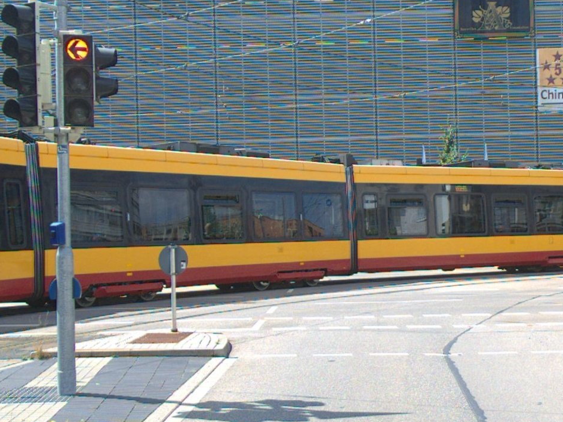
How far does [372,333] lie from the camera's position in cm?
1403

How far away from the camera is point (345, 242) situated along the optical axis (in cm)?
2751

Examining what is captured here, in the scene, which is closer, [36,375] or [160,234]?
[36,375]

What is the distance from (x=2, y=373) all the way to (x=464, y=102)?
55951 mm

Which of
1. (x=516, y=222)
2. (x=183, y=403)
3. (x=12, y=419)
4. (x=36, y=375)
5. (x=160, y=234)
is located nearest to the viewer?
(x=12, y=419)

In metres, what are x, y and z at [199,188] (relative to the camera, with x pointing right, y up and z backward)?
(-1.95, 0.50, -23.34)

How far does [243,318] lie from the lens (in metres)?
16.6

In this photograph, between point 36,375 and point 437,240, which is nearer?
point 36,375

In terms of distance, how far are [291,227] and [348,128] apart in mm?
36024

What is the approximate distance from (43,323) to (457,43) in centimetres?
5108

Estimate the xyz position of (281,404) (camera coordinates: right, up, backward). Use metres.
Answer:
(0.00, -1.64, -8.57)

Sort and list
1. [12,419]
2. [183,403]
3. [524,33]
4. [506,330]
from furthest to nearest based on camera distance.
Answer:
1. [524,33]
2. [506,330]
3. [183,403]
4. [12,419]

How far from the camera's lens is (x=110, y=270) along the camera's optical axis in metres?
21.3

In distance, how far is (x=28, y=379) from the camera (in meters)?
10.3

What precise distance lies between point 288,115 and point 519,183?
116 ft

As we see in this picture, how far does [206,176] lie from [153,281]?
9.16ft

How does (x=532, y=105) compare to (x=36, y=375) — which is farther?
(x=532, y=105)

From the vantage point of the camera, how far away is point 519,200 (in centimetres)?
3415

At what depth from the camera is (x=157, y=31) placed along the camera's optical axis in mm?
66394

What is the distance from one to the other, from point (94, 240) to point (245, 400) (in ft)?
42.6

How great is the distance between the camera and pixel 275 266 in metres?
25.2

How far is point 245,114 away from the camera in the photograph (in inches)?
2585

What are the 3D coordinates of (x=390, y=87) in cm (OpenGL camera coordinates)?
(734, 790, -6452)
